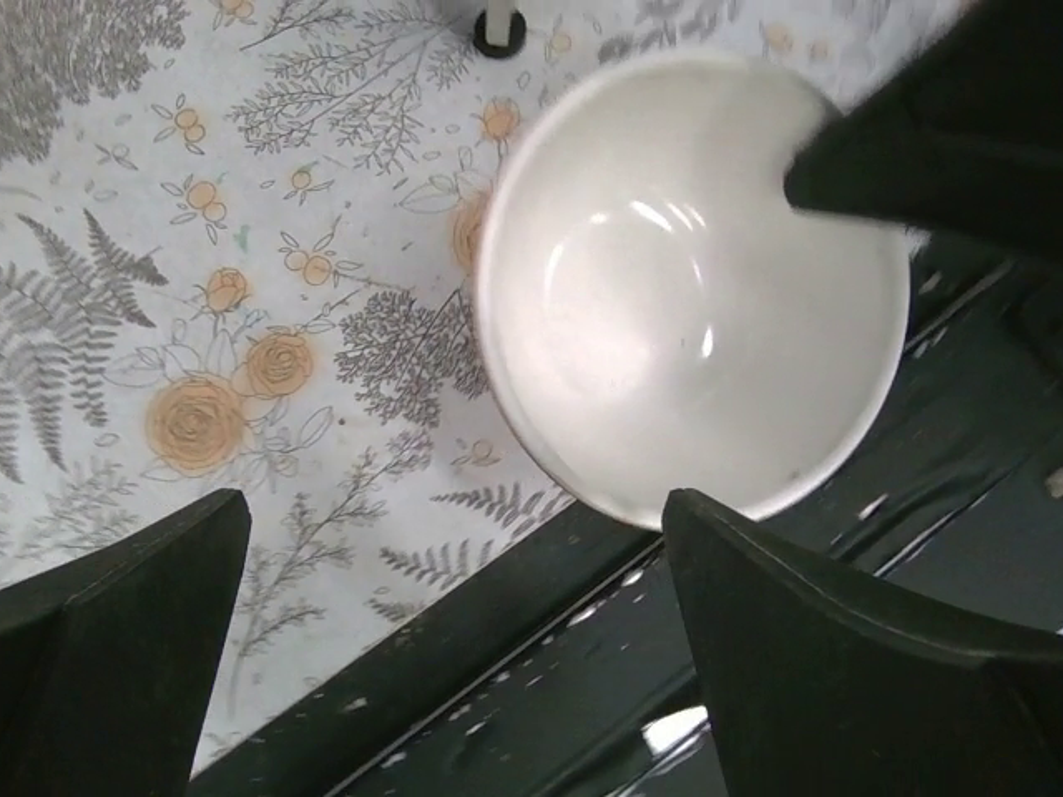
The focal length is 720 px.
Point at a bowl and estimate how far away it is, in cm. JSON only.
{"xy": [693, 308], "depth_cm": 21.7}
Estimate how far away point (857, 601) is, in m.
0.085
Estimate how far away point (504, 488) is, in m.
0.287
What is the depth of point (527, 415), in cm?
16.7
